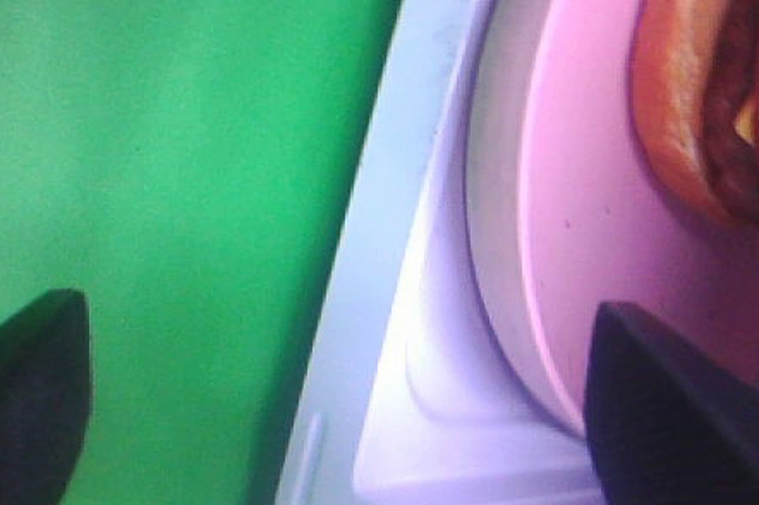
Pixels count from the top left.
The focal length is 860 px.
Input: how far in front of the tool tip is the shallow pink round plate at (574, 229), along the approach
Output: 135 millimeters
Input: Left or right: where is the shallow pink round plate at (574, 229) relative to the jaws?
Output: right
